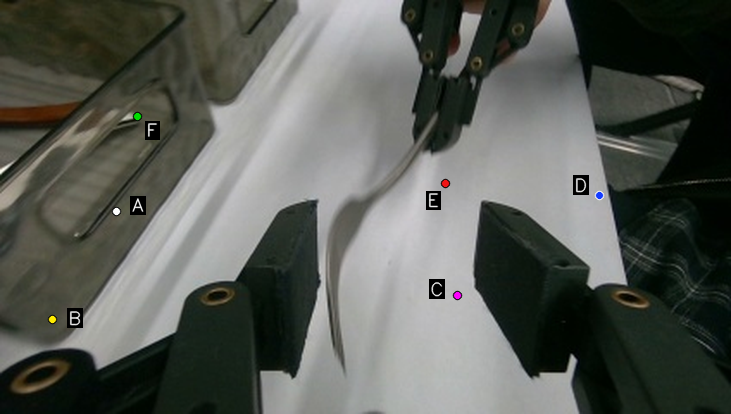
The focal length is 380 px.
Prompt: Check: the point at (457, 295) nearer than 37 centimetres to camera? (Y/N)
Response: Y

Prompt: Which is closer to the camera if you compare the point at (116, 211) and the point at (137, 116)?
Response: the point at (116, 211)

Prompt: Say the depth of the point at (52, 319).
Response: about 15.5 centimetres

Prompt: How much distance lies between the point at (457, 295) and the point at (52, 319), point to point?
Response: about 18.3 centimetres

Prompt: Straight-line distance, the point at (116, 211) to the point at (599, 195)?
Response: about 27.9 centimetres

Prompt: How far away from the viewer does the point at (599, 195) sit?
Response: about 24.5 centimetres

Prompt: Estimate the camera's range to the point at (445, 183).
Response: about 23.9 centimetres

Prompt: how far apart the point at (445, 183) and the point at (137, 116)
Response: about 20.7 centimetres

